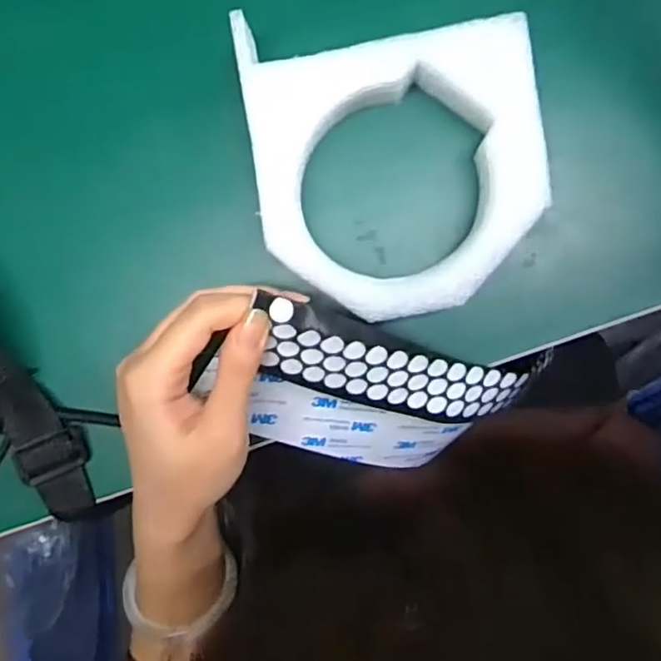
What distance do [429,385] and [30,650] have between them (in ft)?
2.511

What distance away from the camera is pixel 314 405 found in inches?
12.01

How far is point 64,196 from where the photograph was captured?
31.7cm

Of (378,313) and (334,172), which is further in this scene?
(334,172)

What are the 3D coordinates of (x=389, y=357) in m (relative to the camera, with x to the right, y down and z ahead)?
(0.026, 0.012, 0.277)

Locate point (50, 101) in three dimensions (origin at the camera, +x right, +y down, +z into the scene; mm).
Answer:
(-139, -114, 314)

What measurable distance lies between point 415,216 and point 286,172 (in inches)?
2.78

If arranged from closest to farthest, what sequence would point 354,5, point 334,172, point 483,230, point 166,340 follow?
point 166,340, point 483,230, point 334,172, point 354,5

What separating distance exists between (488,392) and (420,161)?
116 mm

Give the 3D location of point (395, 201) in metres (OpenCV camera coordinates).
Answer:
(0.032, -0.063, 0.308)

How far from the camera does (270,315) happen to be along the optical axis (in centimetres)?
25.5

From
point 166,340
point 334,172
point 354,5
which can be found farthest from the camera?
point 354,5

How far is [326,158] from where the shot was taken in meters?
0.304

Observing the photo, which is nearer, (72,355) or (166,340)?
(166,340)

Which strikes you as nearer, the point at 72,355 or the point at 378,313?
the point at 378,313

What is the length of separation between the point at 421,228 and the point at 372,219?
25 mm

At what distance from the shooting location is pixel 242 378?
0.833 ft

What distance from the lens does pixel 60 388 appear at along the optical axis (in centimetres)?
31.8

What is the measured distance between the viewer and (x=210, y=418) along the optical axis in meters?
0.251

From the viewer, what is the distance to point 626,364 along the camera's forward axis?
2.595 ft

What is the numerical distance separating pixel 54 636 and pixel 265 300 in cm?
74.3

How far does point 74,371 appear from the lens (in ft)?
1.047
